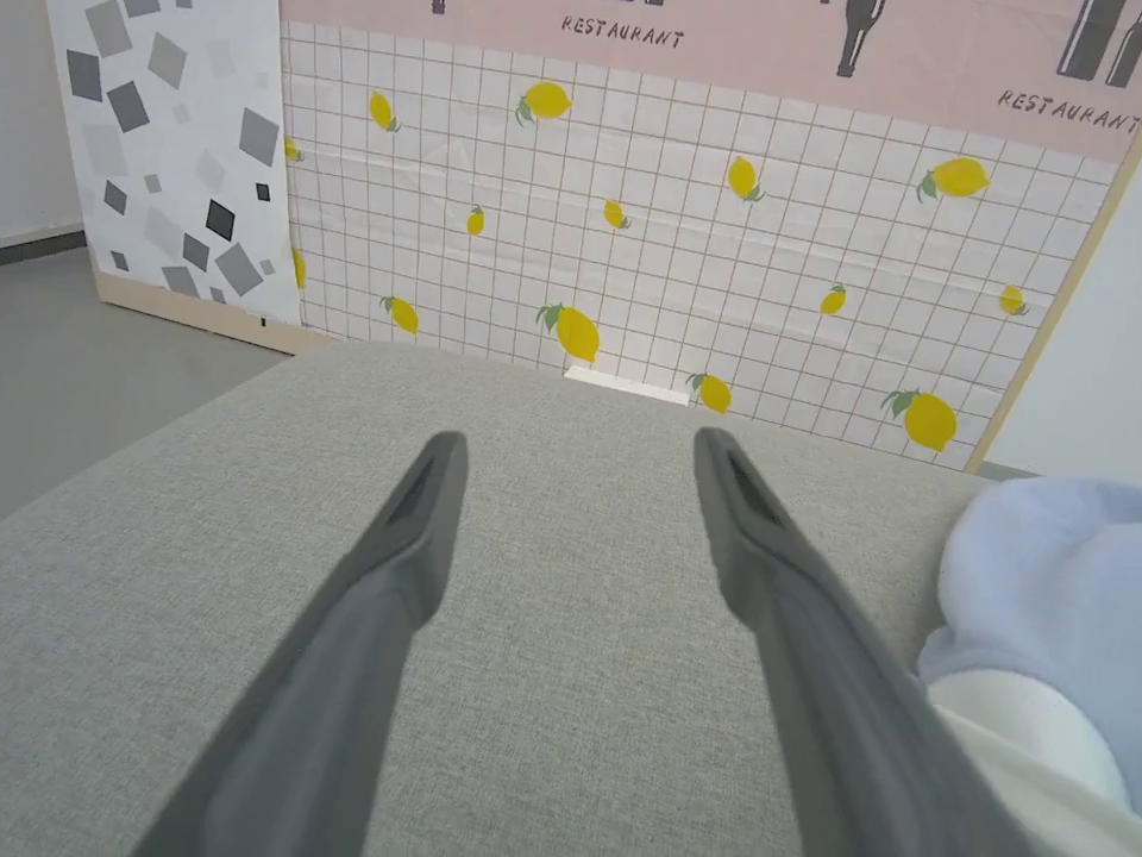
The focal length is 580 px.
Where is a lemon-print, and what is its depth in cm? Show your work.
Pixel: (955, 176)
Edge pixels: (924, 179), (987, 176)
Size in the image = √((987 - 924)² + (179 - 176)²) = 63 px
Real size ≈ 8.1 cm
Distance = focal length · real size / size in the image = 580 · 8.1 / 63 = 74.6 cm
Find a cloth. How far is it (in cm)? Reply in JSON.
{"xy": [1124, 596], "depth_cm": 27.8}
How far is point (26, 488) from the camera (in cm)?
82.4
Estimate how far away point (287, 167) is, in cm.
104.6
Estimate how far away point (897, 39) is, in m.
0.732
